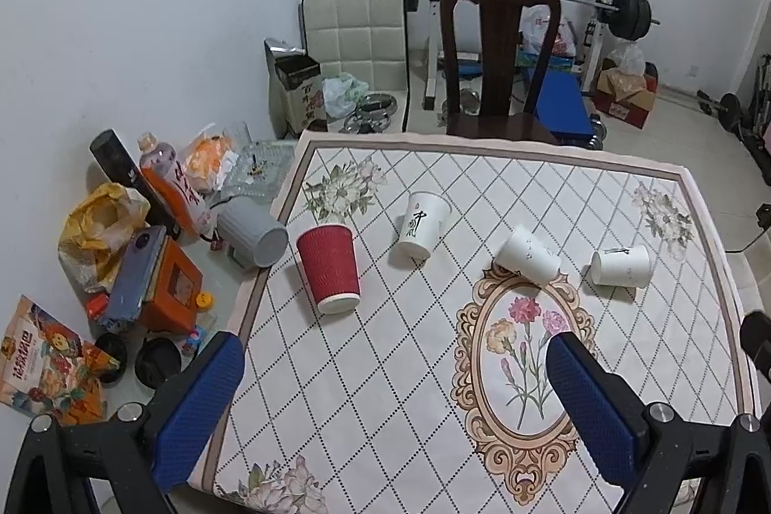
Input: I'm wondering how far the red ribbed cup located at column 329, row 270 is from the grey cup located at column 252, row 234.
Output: Approx. 13.9 cm
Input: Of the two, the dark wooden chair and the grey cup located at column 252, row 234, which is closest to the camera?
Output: The grey cup
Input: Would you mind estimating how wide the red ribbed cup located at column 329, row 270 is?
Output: Approx. 8.1 cm
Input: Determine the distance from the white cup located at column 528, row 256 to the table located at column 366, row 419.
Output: Approx. 31.7 cm
